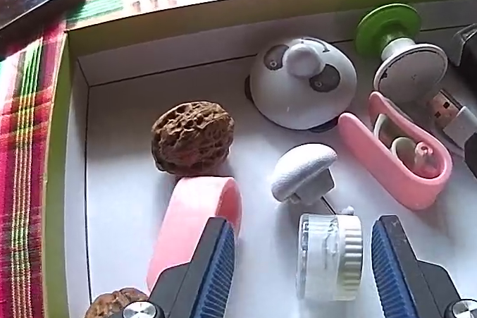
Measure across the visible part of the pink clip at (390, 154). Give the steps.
Physical span ≈ 2.5 cm
Opposite edges: (372, 174), (418, 127)
Span in pixels = √((418 - 372)² + (174 - 127)²) = 66 px
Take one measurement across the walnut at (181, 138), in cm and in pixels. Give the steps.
Physical span ≈ 2.9 cm
Opposite edges: (151, 138), (232, 138)
Span in pixels = 232 - 151 = 81 px
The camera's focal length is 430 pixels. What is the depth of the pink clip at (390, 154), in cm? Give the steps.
Depth = focal length × physical span / span in pixels = 430 × 2.5 / 66 = 16.3 cm
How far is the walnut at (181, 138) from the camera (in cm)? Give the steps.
Depth = focal length × physical span / span in pixels = 430 × 2.9 / 81 = 15.4 cm
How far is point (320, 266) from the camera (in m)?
0.12
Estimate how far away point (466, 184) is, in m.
0.17
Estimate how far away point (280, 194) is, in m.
0.14
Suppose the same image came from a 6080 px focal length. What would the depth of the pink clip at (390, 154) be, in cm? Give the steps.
Depth = focal length × physical span / span in pixels = 6080 × 2.5 / 66 = 230.3 cm
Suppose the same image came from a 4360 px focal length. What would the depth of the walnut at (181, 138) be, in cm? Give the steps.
Depth = focal length × physical span / span in pixels = 4360 × 2.9 / 81 = 156.1 cm
